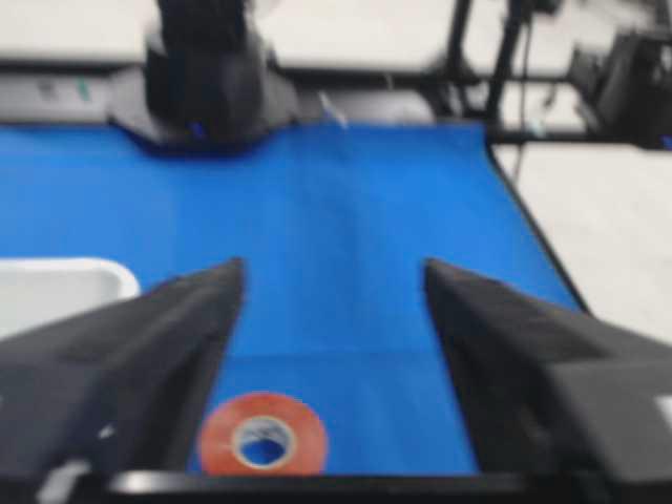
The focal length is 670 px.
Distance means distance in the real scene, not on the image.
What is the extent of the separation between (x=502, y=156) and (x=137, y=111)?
1.347 ft

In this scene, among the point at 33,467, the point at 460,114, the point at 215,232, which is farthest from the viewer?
the point at 460,114

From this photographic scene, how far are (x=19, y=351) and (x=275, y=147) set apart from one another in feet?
2.016

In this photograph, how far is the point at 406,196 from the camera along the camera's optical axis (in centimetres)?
65.2

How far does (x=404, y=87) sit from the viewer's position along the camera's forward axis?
0.847 meters

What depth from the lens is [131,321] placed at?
110mm

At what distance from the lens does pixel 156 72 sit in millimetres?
630

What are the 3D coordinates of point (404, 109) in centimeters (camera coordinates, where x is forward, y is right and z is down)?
(80.0, 9.7, -16.5)

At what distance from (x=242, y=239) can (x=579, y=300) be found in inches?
11.32

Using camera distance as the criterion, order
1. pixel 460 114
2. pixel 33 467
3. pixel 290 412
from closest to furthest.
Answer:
pixel 33 467, pixel 290 412, pixel 460 114

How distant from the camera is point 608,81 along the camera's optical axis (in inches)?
33.11

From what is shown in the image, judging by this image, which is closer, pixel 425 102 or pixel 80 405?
pixel 80 405

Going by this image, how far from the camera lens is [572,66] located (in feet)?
3.066

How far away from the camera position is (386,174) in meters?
0.681

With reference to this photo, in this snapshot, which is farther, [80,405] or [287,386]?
[287,386]

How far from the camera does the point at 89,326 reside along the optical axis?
0.108 meters

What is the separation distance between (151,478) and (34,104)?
665 millimetres

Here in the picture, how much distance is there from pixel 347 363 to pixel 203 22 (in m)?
0.330

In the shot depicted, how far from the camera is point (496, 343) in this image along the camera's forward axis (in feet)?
0.376

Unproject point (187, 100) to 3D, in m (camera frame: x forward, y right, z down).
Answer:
(0.636, -0.130, -0.141)

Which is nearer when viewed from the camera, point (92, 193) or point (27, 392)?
point (27, 392)

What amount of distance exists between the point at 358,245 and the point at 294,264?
63 mm

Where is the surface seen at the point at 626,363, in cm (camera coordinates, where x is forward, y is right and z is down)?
(9.3, 4.2, 1.6)
